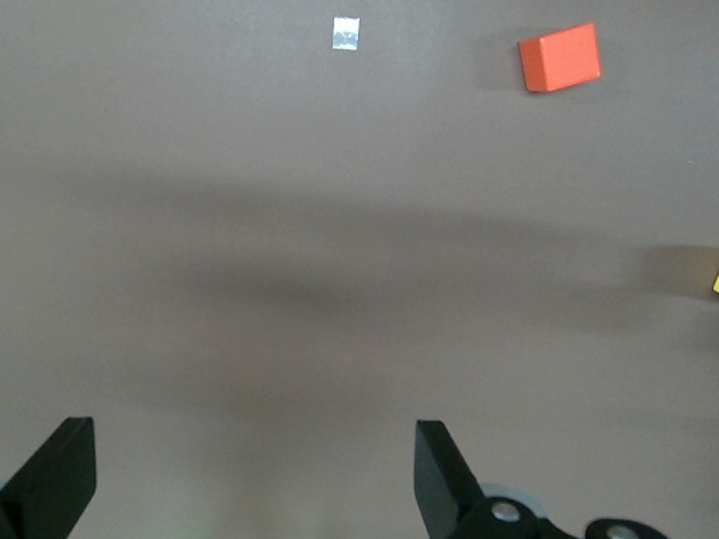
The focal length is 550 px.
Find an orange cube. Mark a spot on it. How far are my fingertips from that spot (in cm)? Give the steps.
Where the fingertips would meet: pixel (256, 432), depth ≈ 16.4 cm
Orange cube: pixel (559, 59), depth ≈ 48.5 cm
Ahead = object depth - fingertip depth = 48.5 - 16.4 = 32.1 cm
Right of the fingertips ≈ 25.1 cm
Down from the fingertips ≈ -21.2 cm
Straight-line distance = √(ahead² + right² + down²) = √(32.1² + 25.1² + (-21.2)²) = 45.9 cm
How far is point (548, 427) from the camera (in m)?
0.63
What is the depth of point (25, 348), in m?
0.61
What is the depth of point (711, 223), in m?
0.57
